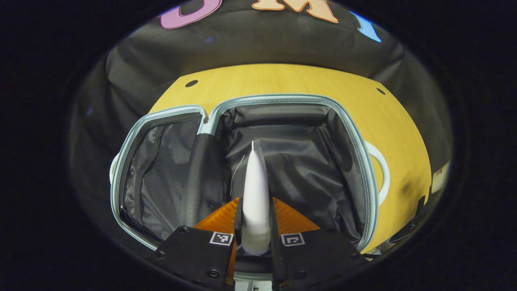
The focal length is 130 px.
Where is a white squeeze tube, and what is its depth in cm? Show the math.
Location: (255, 194)
Edges: (241, 197), (269, 197)
Size in pixels = 269 − 241 = 28 px
Real size ≈ 2.5 cm
Depth = focal length × real size / size in pixels = 130 × 2.5 / 28 = 11.6 cm
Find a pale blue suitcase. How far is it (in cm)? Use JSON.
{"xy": [365, 169], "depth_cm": 12.6}
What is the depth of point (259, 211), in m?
0.10
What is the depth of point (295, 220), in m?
0.09
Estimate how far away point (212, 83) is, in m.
0.38
